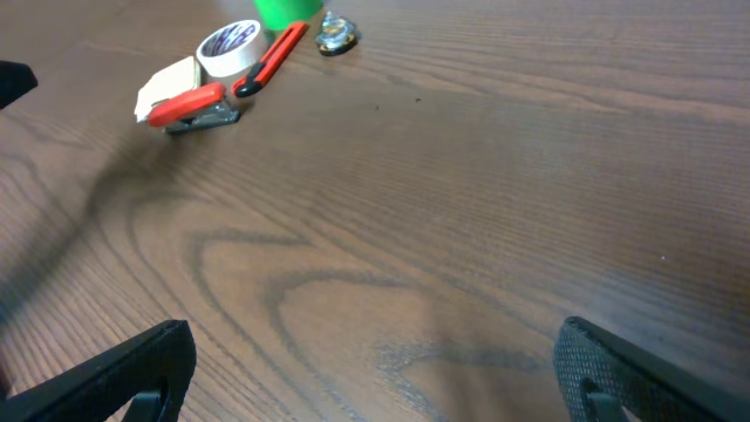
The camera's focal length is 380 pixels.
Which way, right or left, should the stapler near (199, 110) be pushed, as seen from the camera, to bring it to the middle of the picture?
right

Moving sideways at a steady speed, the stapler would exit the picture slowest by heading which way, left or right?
right

